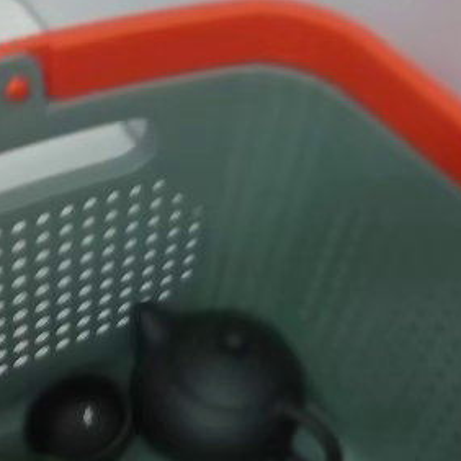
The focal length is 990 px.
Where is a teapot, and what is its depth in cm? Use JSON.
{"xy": [223, 391], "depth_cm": 44.9}
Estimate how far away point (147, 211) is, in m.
0.43
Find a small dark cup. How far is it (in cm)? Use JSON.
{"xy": [80, 416], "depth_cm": 44.5}
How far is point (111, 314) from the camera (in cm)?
45.9
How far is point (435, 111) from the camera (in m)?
0.39
